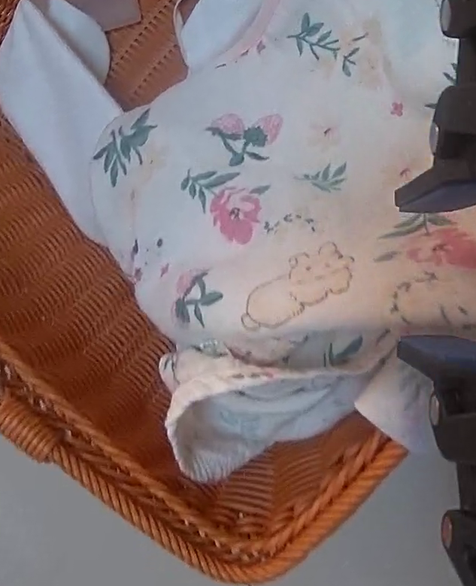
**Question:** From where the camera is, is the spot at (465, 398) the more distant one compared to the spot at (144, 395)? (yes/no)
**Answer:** No.

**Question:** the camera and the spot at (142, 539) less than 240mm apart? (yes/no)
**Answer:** No.

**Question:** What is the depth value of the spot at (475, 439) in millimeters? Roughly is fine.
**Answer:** 75mm.

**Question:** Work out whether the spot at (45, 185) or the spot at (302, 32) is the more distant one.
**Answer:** The spot at (45, 185).

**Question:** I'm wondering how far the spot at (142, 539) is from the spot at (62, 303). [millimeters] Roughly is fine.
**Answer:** 240mm.

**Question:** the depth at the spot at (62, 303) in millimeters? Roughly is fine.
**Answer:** 288mm.

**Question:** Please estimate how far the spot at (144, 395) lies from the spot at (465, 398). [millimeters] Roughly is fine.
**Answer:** 206mm.

